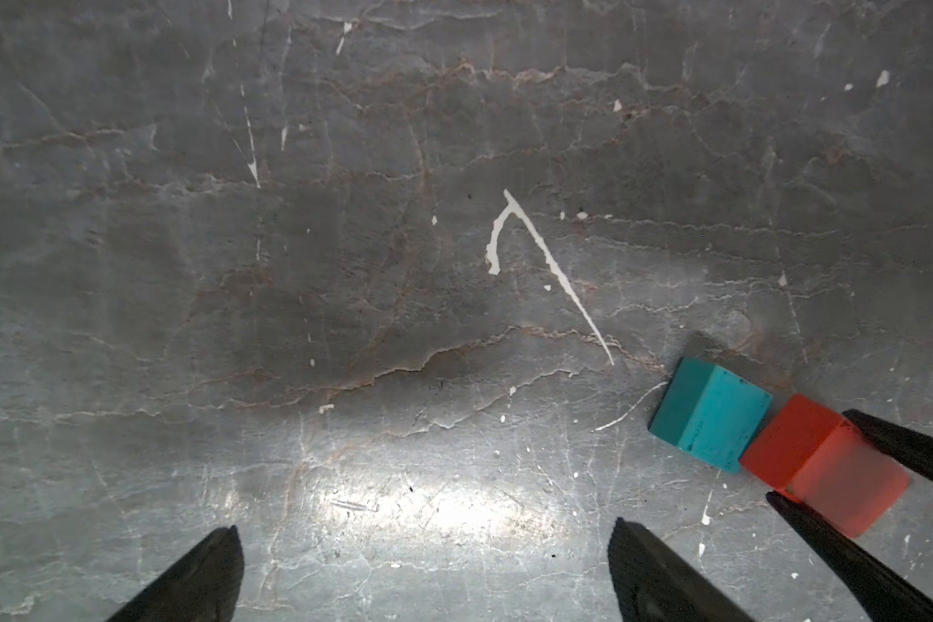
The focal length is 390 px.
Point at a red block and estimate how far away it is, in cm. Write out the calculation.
Position in the image: (809, 455)
Endpoints: (803, 501), (855, 427)
Apparent size = √((855 − 803)² + (501 − 427)²) = 90 px
Real size ≈ 2.8 cm
Depth = focal length × real size / apparent size = 390 × 2.8 / 90 = 12.1 cm
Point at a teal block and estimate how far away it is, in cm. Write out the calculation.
Position in the image: (712, 409)
Endpoints: (690, 454), (731, 372)
Apparent size = √((731 − 690)² + (454 − 372)²) = 92 px
Real size ≈ 3.0 cm
Depth = focal length × real size / apparent size = 390 × 3.0 / 92 = 12.7 cm
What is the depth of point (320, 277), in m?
0.12
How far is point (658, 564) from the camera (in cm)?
7.8
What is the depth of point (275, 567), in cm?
12.9
